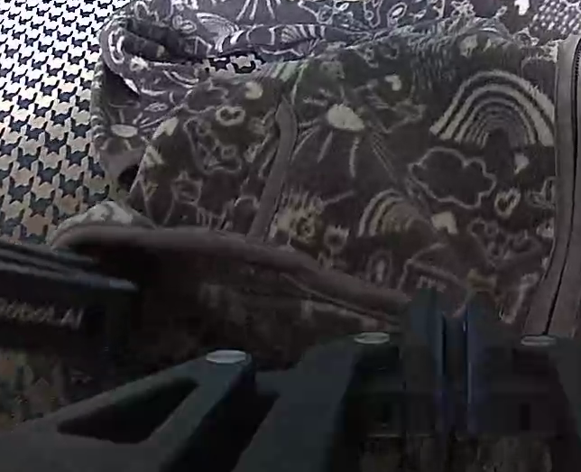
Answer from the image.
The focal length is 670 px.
At what distance from the camera does pixel <227, 397> appear in cm? Use a full sentence.

The distance from the camera to pixel <227, 397> is 8.4 cm.

Is pixel <578, 264> nearer to the camera than pixel <264, 38>, or the other way round? Use a full sentence.

For pixel <264, 38> versus pixel <578, 264>, closer to the camera is pixel <578, 264>.

Identify the one closer to the camera: pixel <22, 300> or pixel <29, 391>. Use a full sentence.

Between pixel <22, 300> and pixel <29, 391>, the one closer to the camera is pixel <22, 300>.

how far away is pixel <43, 213> from the camera in this shot
I need it in cm. Use a full sentence.

Seen from the camera, pixel <43, 213> lies at a depth of 34.7 cm.

Need depth of pixel <563, 228> from the camera. I need it in cm. Use a full sentence.

In this image, the depth of pixel <563, 228> is roughly 22.9 cm.

I'm wondering how far pixel <29, 391> is from pixel <264, 38>. I need it in cm. Use a full sentence.

Pixel <264, 38> and pixel <29, 391> sit about 28.1 cm from each other.

